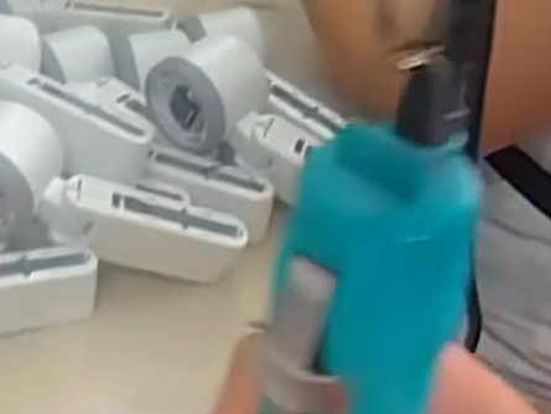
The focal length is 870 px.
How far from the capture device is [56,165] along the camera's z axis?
46.2 cm

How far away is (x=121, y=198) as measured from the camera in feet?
1.443

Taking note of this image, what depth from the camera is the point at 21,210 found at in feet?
1.382

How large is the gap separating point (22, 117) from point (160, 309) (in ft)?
0.424

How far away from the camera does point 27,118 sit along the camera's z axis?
1.457 ft

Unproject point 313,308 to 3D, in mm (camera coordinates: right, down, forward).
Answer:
(7, 19, 168)

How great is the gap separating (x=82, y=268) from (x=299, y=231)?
0.954 ft

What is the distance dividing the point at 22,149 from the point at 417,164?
0.335 m

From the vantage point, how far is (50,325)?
44.6cm

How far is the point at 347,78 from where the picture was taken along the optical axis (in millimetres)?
634

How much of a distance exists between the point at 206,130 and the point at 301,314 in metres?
0.333

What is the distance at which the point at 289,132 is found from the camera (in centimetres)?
49.1

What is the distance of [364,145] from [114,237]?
0.315 m

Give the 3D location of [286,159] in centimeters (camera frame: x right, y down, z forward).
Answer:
(0.5, -2.7, 48.8)

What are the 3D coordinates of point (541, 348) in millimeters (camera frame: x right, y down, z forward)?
(181, 98, 643)

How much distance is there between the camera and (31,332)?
1.455ft

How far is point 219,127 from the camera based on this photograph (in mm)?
492

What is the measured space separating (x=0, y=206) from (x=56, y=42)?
0.168 metres
